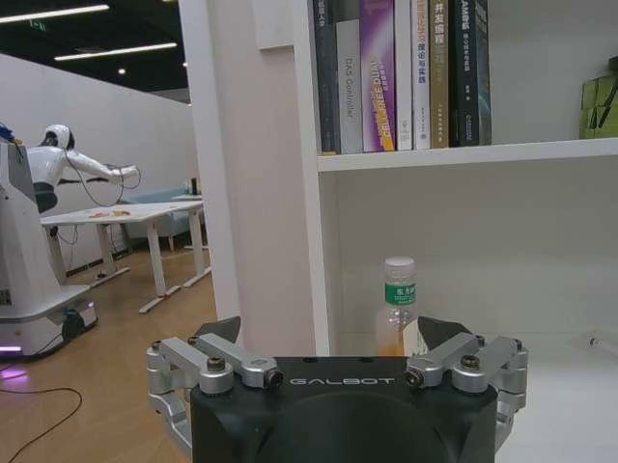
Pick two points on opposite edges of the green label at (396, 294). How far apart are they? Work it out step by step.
Real size ≈ 3.8 cm
Edge pixels: (385, 294), (415, 294)
Apparent size = 415 - 385 = 30 px
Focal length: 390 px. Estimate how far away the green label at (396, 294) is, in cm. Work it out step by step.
Distance from the camera = focal length · real size / apparent size = 390 · 3.8 / 30 = 49.4 cm
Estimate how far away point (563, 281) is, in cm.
68.9
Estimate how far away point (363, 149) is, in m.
0.511
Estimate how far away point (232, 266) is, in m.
0.768
